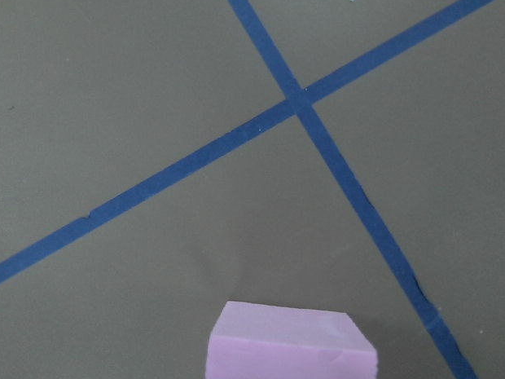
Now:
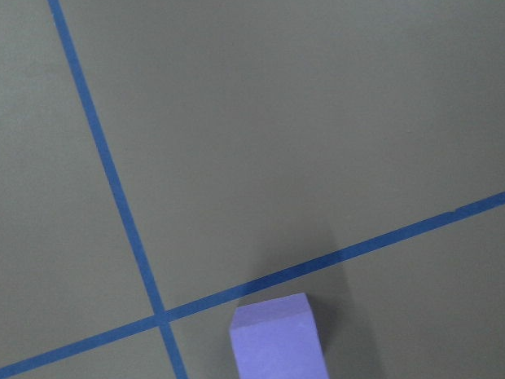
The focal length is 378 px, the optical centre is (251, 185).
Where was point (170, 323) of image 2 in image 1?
out of view
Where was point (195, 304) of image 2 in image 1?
out of view
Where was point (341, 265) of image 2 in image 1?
out of view
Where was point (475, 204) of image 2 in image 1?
[123, 200]
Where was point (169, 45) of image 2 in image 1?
out of view
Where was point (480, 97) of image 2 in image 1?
[112, 39]
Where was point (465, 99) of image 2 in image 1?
[90, 45]
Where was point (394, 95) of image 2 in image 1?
out of view
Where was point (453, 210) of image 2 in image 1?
[92, 214]
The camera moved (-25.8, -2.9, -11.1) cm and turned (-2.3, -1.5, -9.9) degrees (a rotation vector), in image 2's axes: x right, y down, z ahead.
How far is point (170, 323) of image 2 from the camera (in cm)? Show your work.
In image 1: out of view, so can't triangulate
Estimated depth ≈ 33.4 cm
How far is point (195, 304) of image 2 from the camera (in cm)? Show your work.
In image 1: out of view, so can't triangulate
Estimated depth ≈ 33.3 cm
